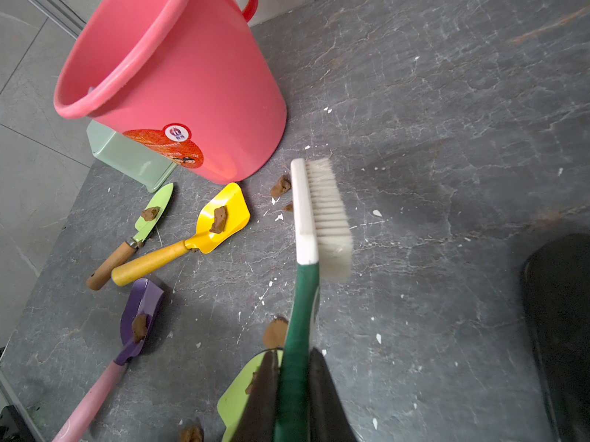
distance from the brush located at [319, 215] to the spot at pixel [403, 95]: 222 millimetres.
sensor-to-brush located at [319, 215] distance: 128 millimetres.
the spot at pixel [14, 31] distance to camera: 551 millimetres.
distance camera to the spot at pixel [361, 127]: 287 millimetres.
true distance the spot at pixel [14, 31] to the spot at pixel [535, 395]: 997 millimetres.
the spot at pixel [9, 353] or the spot at pixel [550, 362] in front: The spot at pixel [550, 362].
the spot at pixel [550, 362] to the spot at pixel [9, 353] straight line: 831 millimetres.
